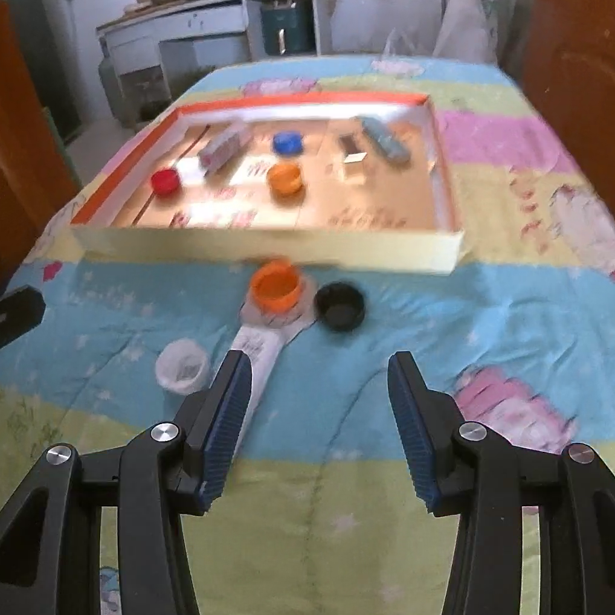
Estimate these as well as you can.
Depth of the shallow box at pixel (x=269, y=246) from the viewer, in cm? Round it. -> roughly 24 cm
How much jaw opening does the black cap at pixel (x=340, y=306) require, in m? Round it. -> roughly 0.03 m
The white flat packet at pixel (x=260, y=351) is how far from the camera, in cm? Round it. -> roughly 19 cm
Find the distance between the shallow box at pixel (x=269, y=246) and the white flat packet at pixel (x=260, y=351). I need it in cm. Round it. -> roughly 7 cm
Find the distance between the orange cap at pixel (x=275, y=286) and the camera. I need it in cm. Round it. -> roughly 23 cm
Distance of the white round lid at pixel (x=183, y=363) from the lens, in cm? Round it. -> roughly 19 cm
